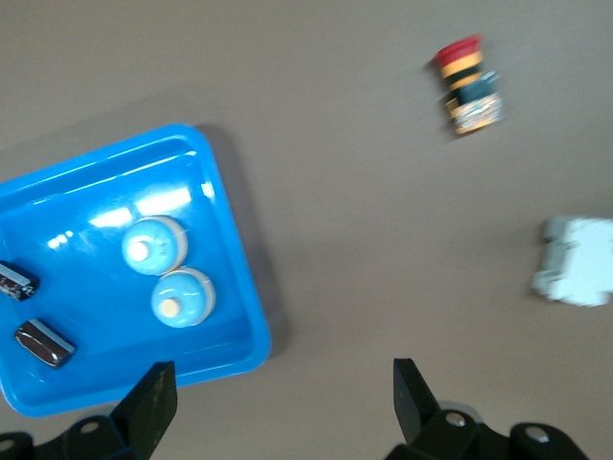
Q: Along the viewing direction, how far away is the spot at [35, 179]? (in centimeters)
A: Somewhere near 37.1 centimetres.
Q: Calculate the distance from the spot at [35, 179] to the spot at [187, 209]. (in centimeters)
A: It comes to 15.0 centimetres.
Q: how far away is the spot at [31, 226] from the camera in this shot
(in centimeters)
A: 41.9 centimetres or so.
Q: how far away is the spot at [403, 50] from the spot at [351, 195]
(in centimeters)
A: My estimate is 14.7 centimetres.
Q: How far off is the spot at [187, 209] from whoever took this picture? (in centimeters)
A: The depth is 39.8 centimetres.
